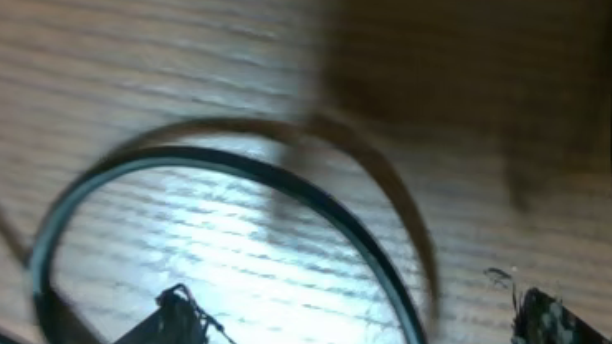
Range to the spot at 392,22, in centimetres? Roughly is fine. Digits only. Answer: 11
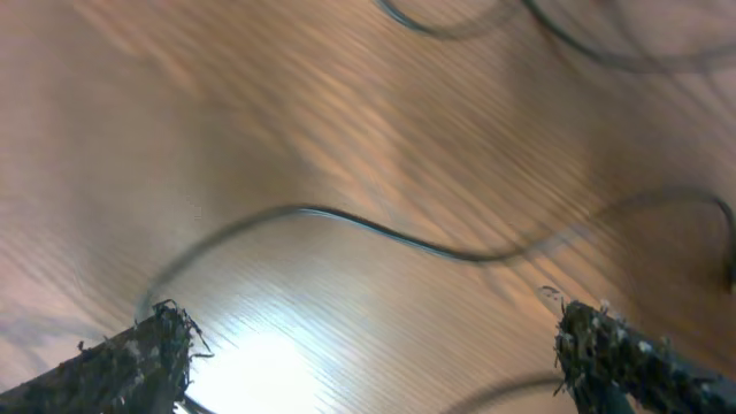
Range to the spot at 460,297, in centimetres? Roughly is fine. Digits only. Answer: 28
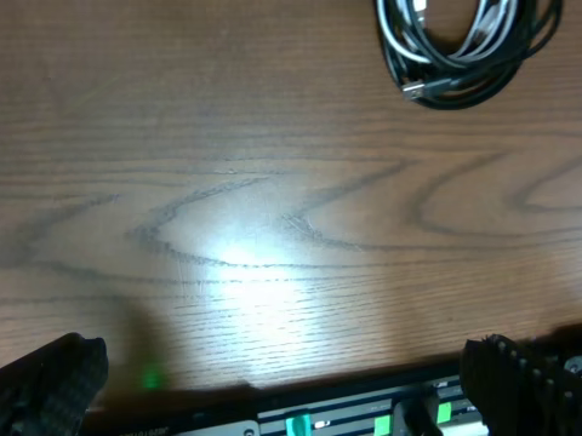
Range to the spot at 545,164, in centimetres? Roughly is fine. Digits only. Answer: 33
